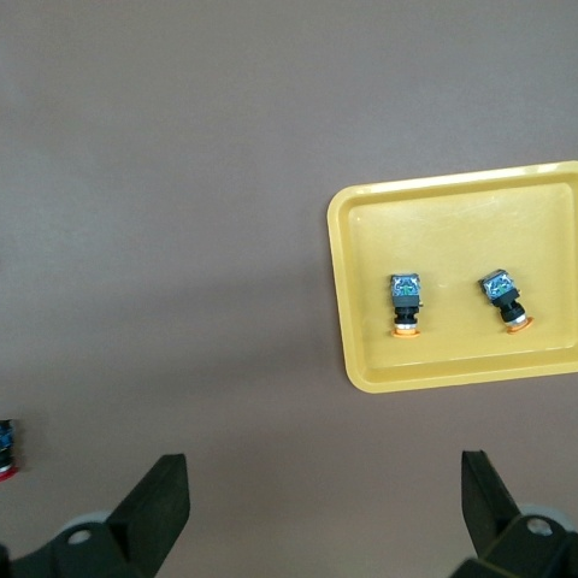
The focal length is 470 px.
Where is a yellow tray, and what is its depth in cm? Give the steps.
Position in the image: (530, 222)
Edge pixels: (461, 174), (485, 380)
Size in pixels = √((485 − 461)² + (380 − 174)²) = 207 px
Real size ≈ 26.1 cm
Depth = focal length × real size ÷ size in pixels = 470 × 26.1 ÷ 207 = 59.3 cm
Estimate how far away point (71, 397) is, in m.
0.640
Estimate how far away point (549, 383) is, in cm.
62.6
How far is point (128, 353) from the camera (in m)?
0.627
